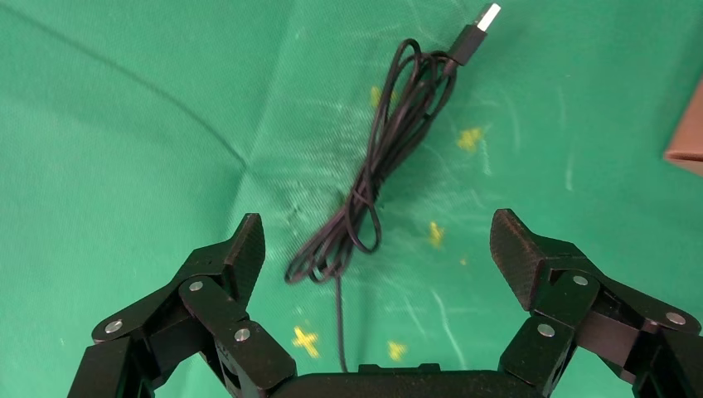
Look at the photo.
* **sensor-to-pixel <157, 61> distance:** 188 millimeters
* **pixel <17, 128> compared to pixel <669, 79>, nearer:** pixel <17, 128>
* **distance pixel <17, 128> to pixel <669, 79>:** 371 millimeters
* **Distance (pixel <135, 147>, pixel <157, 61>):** 47 millimeters
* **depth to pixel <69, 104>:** 186 millimeters
